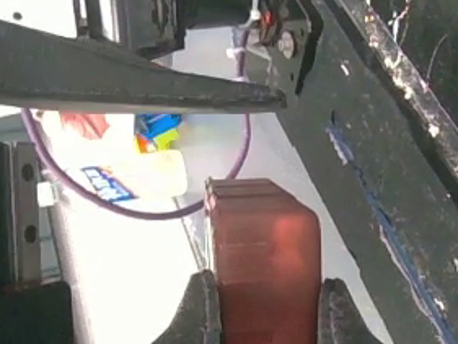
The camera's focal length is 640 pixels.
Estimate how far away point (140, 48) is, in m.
0.445
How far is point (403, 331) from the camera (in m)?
0.395
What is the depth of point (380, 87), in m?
0.383
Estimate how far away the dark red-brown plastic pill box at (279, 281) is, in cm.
13.3
